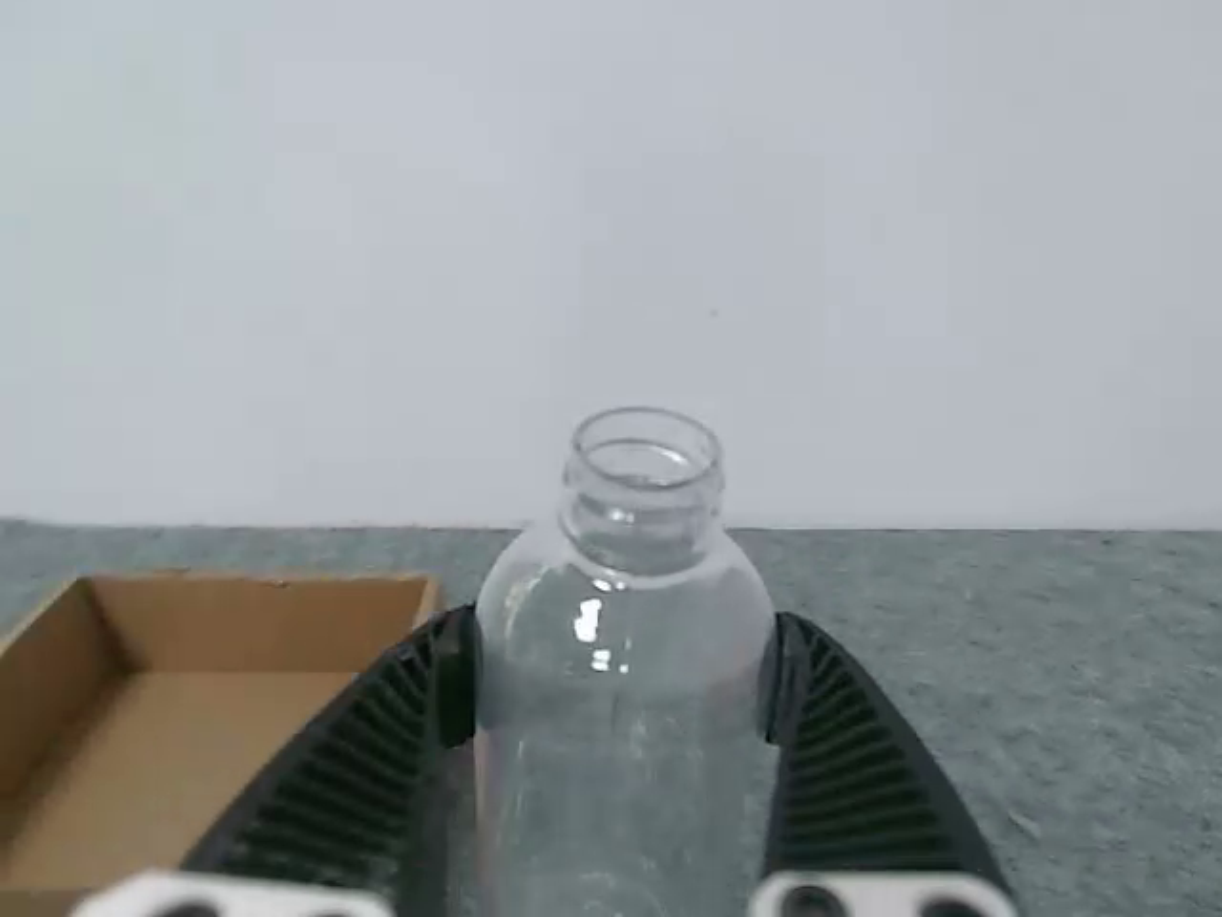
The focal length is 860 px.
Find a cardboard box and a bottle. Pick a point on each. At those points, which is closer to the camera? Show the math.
Cardboard box: pixel (149, 688), depth ≈ 37.7 cm
Bottle: pixel (625, 763), depth ≈ 11.5 cm
Compare the depths: 11.5 < 37.7
Answer: bottle
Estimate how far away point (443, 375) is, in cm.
49.0
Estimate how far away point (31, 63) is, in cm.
42.1
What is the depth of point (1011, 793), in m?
0.345
